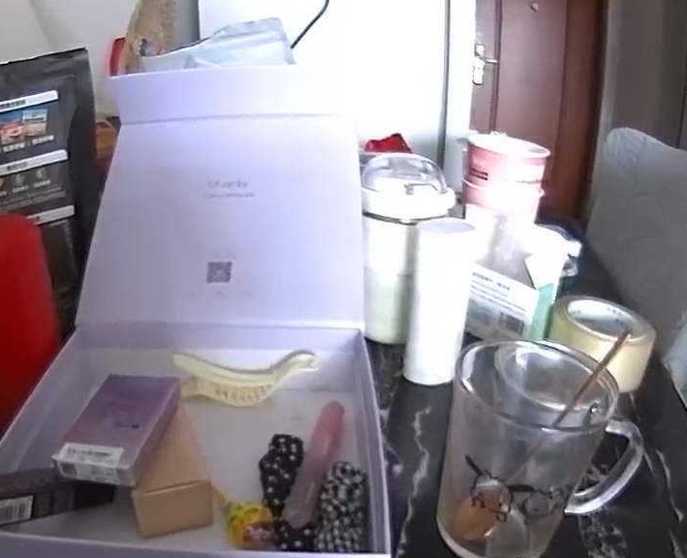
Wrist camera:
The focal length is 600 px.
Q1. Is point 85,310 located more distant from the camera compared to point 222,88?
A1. No

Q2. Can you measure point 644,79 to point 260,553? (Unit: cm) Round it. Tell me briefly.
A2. About 345 cm apart.

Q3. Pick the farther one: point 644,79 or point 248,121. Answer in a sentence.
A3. That's point 644,79.

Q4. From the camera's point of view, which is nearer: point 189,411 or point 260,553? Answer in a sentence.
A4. It's point 260,553.

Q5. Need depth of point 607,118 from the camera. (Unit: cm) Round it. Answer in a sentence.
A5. Its depth is about 347 cm.

